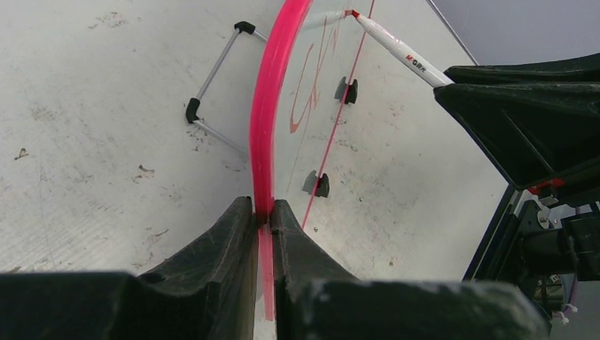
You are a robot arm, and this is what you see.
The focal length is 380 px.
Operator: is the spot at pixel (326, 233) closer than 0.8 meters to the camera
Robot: yes
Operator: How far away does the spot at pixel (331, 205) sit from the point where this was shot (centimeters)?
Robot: 43.9 centimeters
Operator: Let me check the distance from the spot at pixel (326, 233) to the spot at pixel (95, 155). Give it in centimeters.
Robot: 24.5 centimeters
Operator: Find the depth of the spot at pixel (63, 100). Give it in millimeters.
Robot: 316 millimeters
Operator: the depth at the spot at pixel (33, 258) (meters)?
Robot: 0.275 meters
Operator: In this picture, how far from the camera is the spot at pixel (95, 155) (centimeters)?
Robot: 31.8 centimeters
